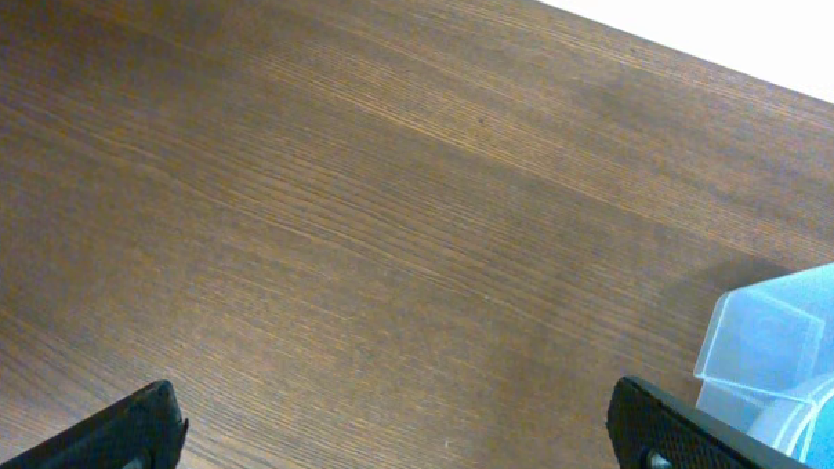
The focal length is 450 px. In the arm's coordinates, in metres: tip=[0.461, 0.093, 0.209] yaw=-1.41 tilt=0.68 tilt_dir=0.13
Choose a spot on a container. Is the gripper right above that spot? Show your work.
Container: pixel (768, 362)
Spot straight below the gripper: (390, 366)
Gap right in the image ≈ 0.260 m
Gap up in the image ≈ 0.005 m
Image right, in the arm's axes = (cos(yaw), sin(yaw)) = (cos(-1.41), sin(-1.41)) = (0.160, -0.987)
Image up, in the arm's axes = (-sin(yaw), cos(yaw)) = (0.987, 0.160)
Move = gap right · image right + gap up · image up = 0.260 · (0.160, -0.987) + 0.005 · (0.987, 0.160) = (0.047, -0.256) m
Target = tip + move = (0.461, 0.093) + (0.047, -0.256) = (0.508, -0.163) m
Distance to move = √(0.047² + (-0.256)²) = 0.260 m
Lined up (within 0.02 m)? 0.260 ≥ 0.02, so no
